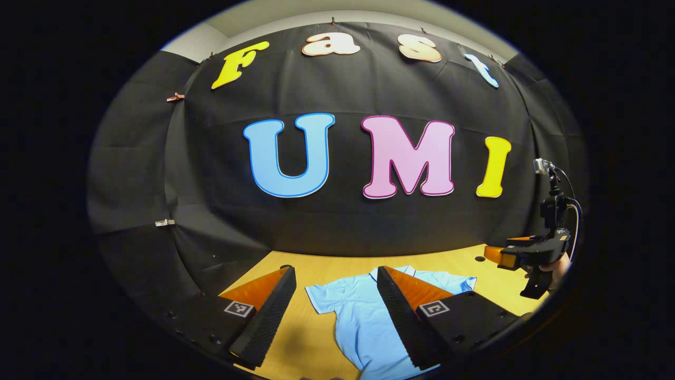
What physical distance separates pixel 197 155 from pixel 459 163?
1.111 meters

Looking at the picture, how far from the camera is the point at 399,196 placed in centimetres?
55.6

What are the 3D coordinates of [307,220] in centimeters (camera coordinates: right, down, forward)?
(-11.0, 11.4, 62.3)

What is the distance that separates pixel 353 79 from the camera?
484 millimetres

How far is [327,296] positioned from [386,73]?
920mm

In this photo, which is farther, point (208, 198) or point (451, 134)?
point (208, 198)

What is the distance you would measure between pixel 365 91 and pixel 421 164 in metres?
0.351

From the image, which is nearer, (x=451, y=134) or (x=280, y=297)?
(x=280, y=297)

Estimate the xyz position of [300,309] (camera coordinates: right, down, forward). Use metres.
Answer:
(-0.103, 0.373, 0.365)

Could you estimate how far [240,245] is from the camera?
0.659 m

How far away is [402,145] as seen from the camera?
0.509 m

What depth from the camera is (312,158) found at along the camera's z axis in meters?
0.547

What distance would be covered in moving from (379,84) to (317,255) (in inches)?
32.56

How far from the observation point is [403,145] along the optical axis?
50.8 centimetres

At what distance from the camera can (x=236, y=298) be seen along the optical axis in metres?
0.077

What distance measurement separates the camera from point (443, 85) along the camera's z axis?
44.7cm

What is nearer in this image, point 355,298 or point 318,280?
point 355,298
